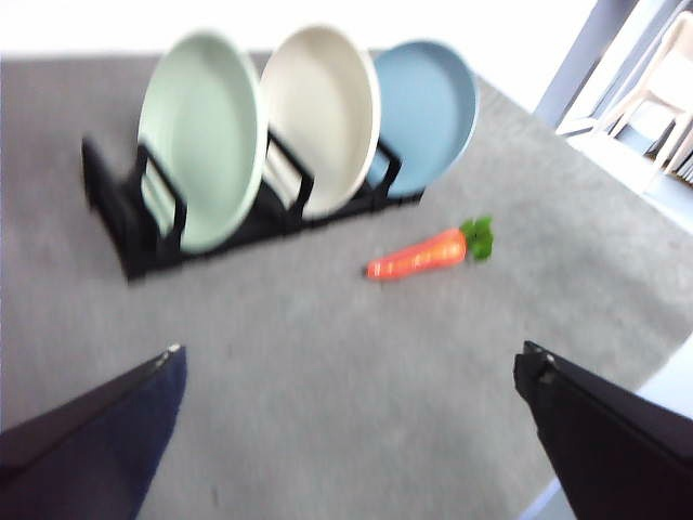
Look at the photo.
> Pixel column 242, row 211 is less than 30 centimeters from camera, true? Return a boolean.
False
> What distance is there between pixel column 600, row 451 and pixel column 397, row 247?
52.7 centimeters
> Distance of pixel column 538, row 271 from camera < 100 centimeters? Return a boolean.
True
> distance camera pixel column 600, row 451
9.8 centimeters
